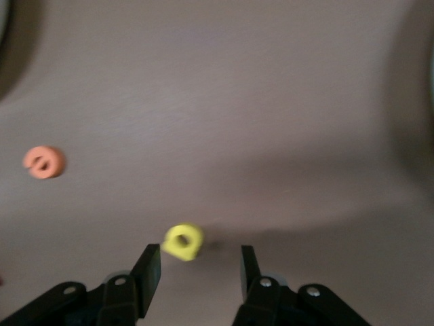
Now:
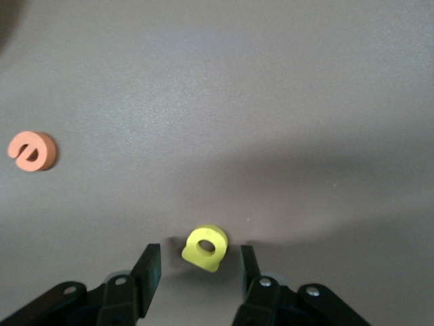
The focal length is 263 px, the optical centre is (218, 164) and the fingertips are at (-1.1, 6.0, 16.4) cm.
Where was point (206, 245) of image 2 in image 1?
[184, 239]
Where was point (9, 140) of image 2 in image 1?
[24, 154]
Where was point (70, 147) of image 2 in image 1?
[76, 157]
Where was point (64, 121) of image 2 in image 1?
[72, 134]
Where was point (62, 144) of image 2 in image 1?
[69, 155]
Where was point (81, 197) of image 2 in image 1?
[84, 199]
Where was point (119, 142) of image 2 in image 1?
[119, 151]
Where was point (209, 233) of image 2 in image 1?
[187, 229]
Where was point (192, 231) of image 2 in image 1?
[172, 228]
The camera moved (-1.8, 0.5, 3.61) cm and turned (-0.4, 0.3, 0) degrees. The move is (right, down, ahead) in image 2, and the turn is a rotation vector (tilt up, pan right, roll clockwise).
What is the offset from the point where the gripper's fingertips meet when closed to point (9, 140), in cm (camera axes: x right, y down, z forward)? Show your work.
Same point in image 1: (24, 154)
Lens distortion: small
Corrected for the turn = (24, 154) rotated by (0.4, -0.3, 0) degrees = (22, 152)
Disparity in x = 22 - 9 = 13 px
Pixels from centre = 22 - 218 = -196 px
Depth = (focal length · move right - pixels from centre · move ahead) / disparity = (263 · (-1.8) - (-196) · 3.61) / 13 = (-473.4 - (-707.56)) / 13 = 234.16 / 13 = 18.0 cm
Right of the camera ≈ -14.5 cm
Down from the camera ≈ -1.6 cm
From the fingertips = (right, down, depth) - fingertips = (-14.5, -1.6, 18.0) - (-1.1, 6.0, 16.4) = (-13.4, -7.6, 1.6) cm
If I closed now, would that point be between the fingertips? no
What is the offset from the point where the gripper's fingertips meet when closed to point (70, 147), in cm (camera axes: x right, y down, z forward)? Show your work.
Same point in image 1: (76, 157)
Lens distortion: small
Corrected for the turn = (76, 157) rotated by (0.4, -0.3, 0) degrees = (74, 155)
Disparity in y = 155 - 147 = 8 px, too small to triangulate
Depth ≈ 17.0 cm
Right of the camera = (x - centre x) · depth / focal length = (70 - 218) · 17.0 / 263 = -9.6 cm
Down from the camera = (y - centre y) · depth / focal length = (147 - 164) · 17.0 / 263 = -1.1 cm
From the fingertips = (right, down, depth) - fingertips = (-9.6, -1.1, 17.0) - (-1.1, 6.0, 16.4) = (-8.5, -7.1, 0.6) cm
If I closed now, would that point be between the fingertips? no
